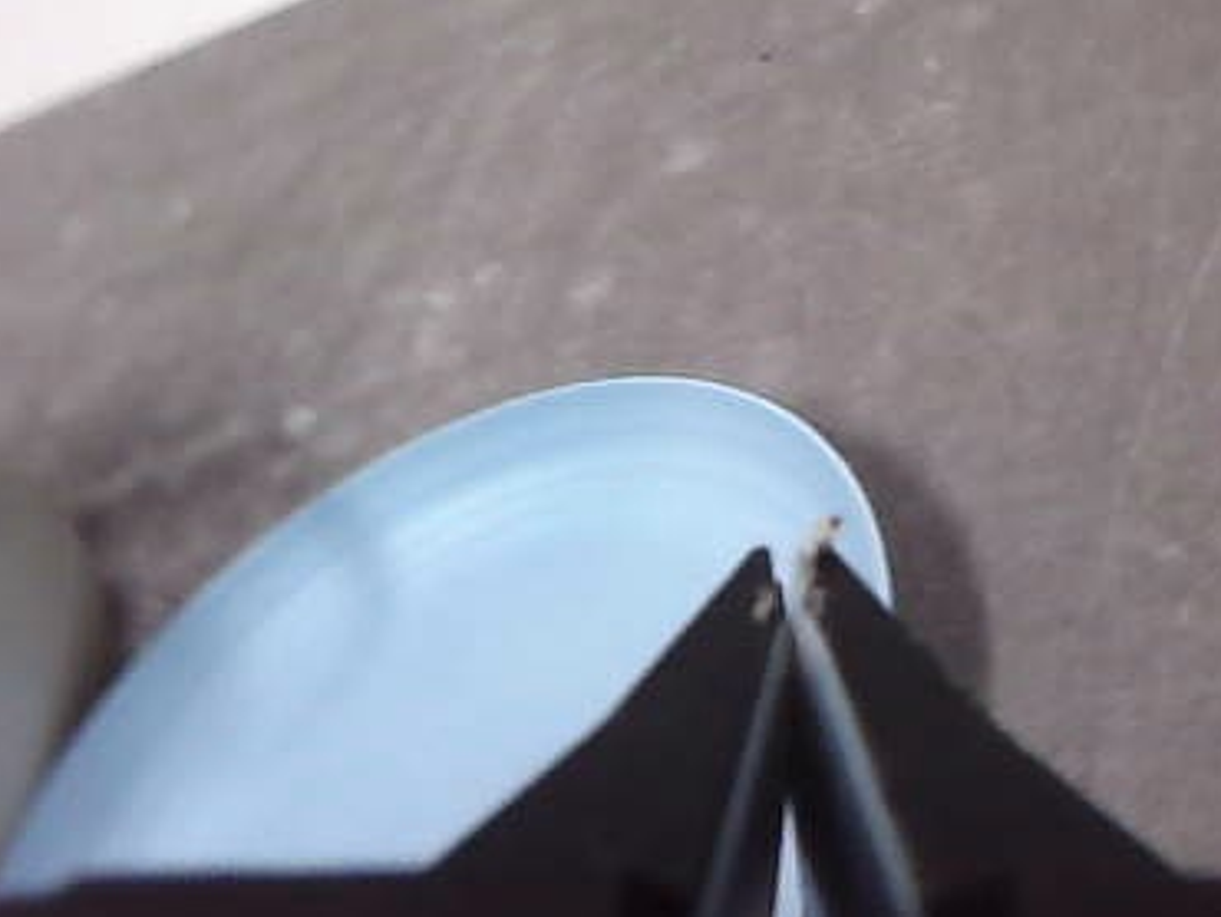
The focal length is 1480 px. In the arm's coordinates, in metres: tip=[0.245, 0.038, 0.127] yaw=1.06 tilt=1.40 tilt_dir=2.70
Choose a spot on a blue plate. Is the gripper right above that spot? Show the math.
Blue plate: at (440, 651)
Where the gripper would land: below the picture
Offset right in the picture ≈ -0.134 m
Offset up in the picture ≈ 0.144 m
Picture right, in the arm's axes = (cos(yaw), sin(yaw)) = (cos(1.06), sin(1.06)) = (0.489, 0.872)
Picture up, in the arm's axes = (-sin(yaw), cos(yaw)) = (-0.872, 0.489)
Move = offset right · picture right + offset up · picture up = -0.134 · (0.489, 0.872) + 0.144 · (-0.872, 0.489) = (-0.191, -0.046) m
Target = tip + move = (0.245, 0.038) + (-0.191, -0.046) = (0.054, -0.008) m
Length of the move = √((-0.191)² + (-0.046)²) = 0.196 m
Lined up (within 0.02 m)? 0.196 ≥ 0.02, so no
